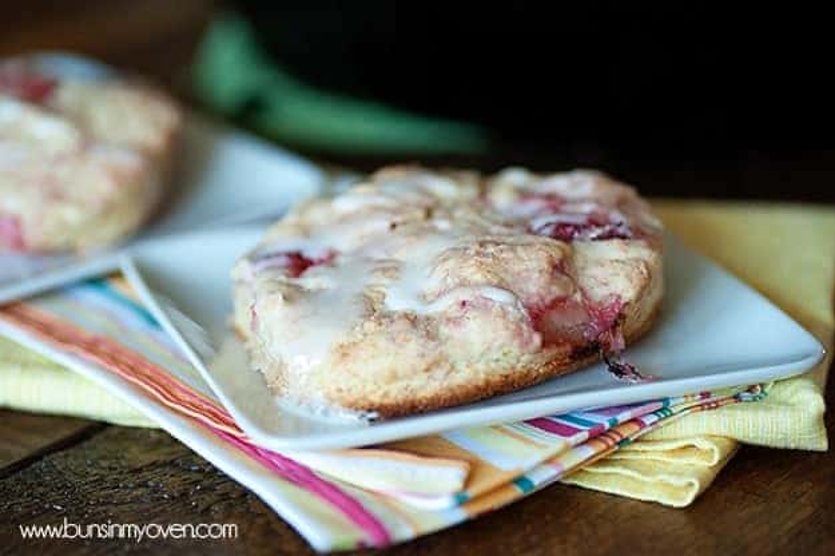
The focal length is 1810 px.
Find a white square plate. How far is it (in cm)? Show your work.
Pixel: (671, 349)
Opposite edges: (152, 312), (820, 354)
Apparent size = √((820 - 152)² + (354 - 312)²) = 669 px
Real size ≈ 14.5 cm
Depth = focal length × real size / apparent size = 1810 × 14.5 / 669 = 39.2 cm
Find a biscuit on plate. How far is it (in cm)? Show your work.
Pixel: (445, 288)
Opposite edges: (237, 320), (661, 255)
Apparent size = √((661 - 237)² + (320 - 255)²) = 429 px
Real size ≈ 9.0 cm
Depth = focal length × real size / apparent size = 1810 × 9.0 / 429 = 38.0 cm
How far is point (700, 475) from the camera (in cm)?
36.4
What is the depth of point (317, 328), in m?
0.37
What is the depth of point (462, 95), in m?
0.58
